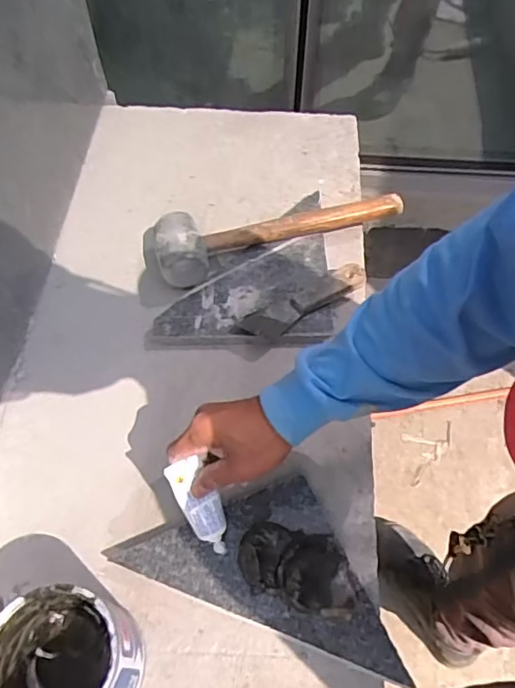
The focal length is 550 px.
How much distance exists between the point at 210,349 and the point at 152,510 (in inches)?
7.96

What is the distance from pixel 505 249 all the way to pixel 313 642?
1.247 ft

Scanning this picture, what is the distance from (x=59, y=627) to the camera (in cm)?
50.6

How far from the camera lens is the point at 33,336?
2.279ft

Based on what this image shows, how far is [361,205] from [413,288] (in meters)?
0.36

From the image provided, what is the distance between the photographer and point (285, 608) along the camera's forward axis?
1.675 feet

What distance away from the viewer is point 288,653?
0.51 meters

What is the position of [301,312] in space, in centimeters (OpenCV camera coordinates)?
(5.4, -3.8, 67.1)

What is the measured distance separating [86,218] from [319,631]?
618 millimetres

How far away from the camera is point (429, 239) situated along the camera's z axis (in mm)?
1515

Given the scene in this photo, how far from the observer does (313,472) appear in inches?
23.27

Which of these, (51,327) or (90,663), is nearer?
(90,663)

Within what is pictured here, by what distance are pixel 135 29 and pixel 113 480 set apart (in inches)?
36.03

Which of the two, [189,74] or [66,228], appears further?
[189,74]

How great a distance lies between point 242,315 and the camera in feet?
2.23

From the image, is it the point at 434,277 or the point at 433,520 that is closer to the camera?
the point at 434,277

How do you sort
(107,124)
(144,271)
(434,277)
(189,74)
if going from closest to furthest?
(434,277), (144,271), (107,124), (189,74)

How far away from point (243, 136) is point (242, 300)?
34.6 cm

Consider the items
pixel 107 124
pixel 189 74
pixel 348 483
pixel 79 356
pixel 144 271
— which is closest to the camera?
pixel 348 483

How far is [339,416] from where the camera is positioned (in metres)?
0.46

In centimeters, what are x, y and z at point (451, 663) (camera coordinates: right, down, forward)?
(39.9, 65.4, 112.5)

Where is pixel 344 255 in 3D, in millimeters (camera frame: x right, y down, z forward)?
(121, -122, 758)

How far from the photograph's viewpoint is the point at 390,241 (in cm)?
148.4
